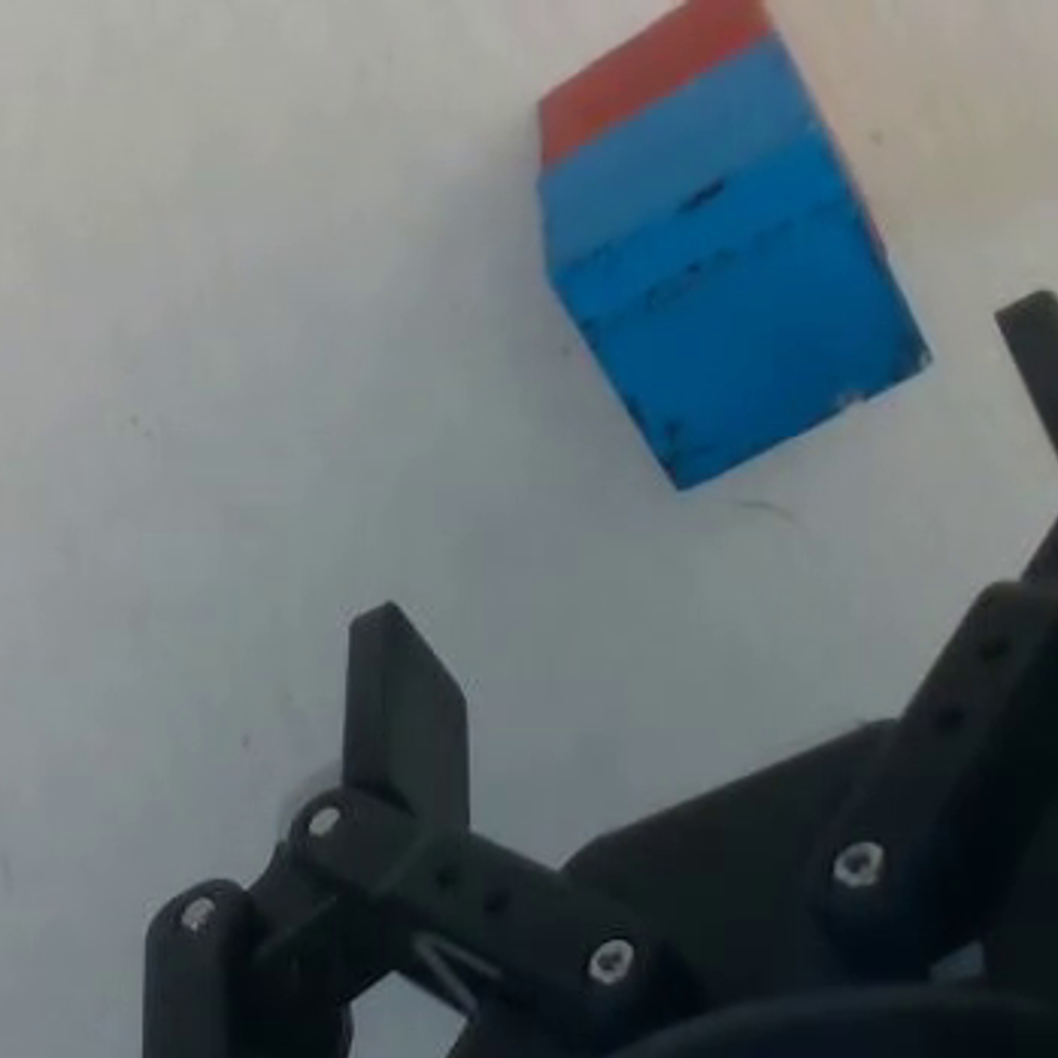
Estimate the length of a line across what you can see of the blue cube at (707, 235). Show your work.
Actual span ≈ 5.0 cm
Opposite edges: (562, 308), (844, 167)
Span in the image = sqrt((844 - 562)^2 + (308 - 167)^2) = 315 px
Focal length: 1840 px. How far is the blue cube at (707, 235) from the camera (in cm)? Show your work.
Distance from the camera = focal length * actual span / span in the image = 1840 * 5.0 / 315 = 29.2 cm
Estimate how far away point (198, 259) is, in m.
0.409
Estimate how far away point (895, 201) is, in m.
0.401
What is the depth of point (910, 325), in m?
0.312
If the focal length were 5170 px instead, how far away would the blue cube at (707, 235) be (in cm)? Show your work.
Distance from the camera = focal length * actual span / span in the image = 5170 * 5.0 / 315 = 82.1 cm
